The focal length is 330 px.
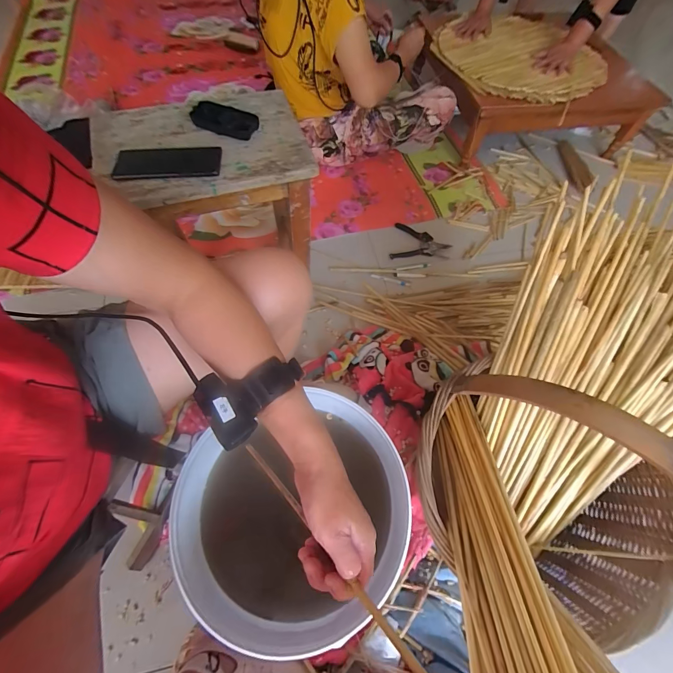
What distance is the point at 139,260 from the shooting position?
25.9cm

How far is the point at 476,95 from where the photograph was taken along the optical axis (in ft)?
3.614

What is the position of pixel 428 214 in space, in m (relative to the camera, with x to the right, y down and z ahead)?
(0.323, -0.427, 1.142)

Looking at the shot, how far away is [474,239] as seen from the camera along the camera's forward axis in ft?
3.585

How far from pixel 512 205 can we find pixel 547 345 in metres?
0.882

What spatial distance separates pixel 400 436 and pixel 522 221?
0.916 meters

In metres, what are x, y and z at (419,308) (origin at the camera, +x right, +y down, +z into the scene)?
(0.238, -0.080, 0.933)

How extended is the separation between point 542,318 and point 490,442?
0.723ft

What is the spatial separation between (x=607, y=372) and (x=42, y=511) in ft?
2.357

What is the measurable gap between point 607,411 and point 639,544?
36.8cm

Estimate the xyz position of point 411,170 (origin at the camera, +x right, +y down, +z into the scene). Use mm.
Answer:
(292, -642, 1265)

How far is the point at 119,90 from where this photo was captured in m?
1.413

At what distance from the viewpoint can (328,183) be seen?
3.873 feet

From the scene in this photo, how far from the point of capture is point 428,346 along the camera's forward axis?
2.796ft

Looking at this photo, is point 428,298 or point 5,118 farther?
point 428,298

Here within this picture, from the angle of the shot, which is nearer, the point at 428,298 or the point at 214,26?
the point at 428,298

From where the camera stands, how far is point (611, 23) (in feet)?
4.304

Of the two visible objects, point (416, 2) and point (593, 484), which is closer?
point (593, 484)

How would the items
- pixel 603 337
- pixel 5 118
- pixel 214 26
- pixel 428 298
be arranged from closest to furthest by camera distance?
pixel 5 118, pixel 603 337, pixel 428 298, pixel 214 26

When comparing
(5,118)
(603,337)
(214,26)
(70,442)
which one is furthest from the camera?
(214,26)

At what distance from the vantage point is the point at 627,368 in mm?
506

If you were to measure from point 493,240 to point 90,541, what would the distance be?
1.229 m

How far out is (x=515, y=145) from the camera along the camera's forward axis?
1.388 meters
